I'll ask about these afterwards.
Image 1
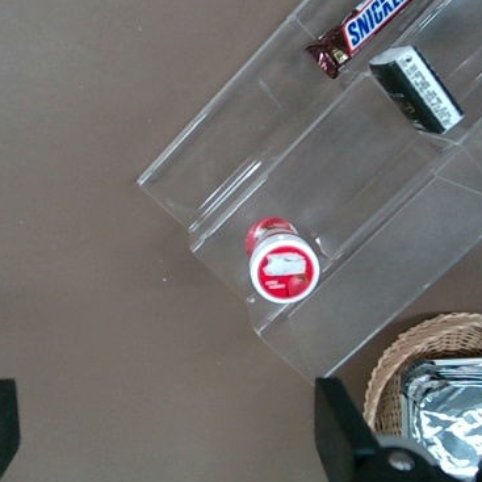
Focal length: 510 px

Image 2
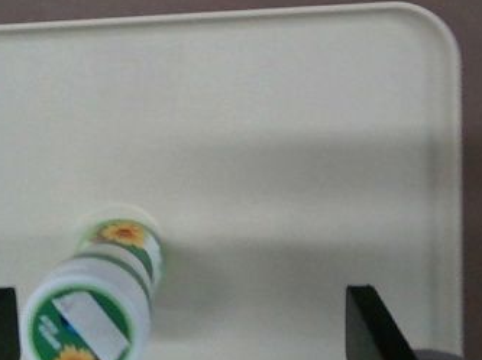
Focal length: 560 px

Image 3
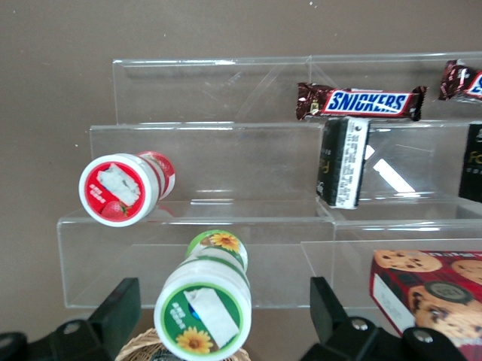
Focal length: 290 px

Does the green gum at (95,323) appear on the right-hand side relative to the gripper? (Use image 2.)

Nope.

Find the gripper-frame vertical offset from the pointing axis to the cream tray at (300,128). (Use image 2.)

1.8 cm up.

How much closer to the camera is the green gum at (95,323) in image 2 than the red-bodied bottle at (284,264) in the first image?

16.5 cm.

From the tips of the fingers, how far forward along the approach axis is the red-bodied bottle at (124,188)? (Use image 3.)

6.2 cm.

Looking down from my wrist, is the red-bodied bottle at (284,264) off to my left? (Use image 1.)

Nope.

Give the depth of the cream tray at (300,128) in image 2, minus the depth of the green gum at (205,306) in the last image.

15.1 cm.

